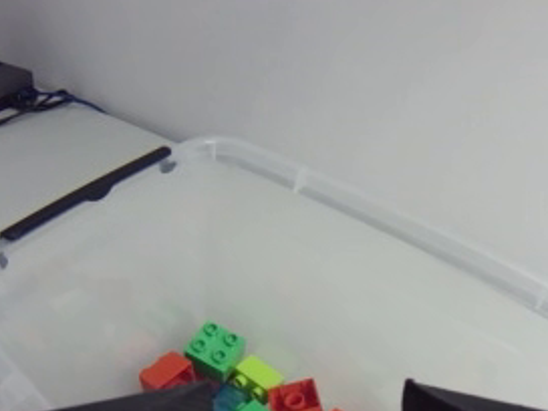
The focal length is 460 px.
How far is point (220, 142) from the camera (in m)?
0.26
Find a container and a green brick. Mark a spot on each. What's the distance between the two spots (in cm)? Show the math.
Container: at (232, 238), depth ≈ 28.2 cm
Green brick: at (214, 349), depth ≈ 29.8 cm
Gap in the image plane ≈ 7.4 cm
Depth gap = 29.8 − 28.2 = 1.6 cm
Total distance = √(gap in the image plane² + depth gap²) = √(7.4² + 1.6²) = 7.6 cm
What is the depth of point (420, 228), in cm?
22.1
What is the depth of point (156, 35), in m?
0.56
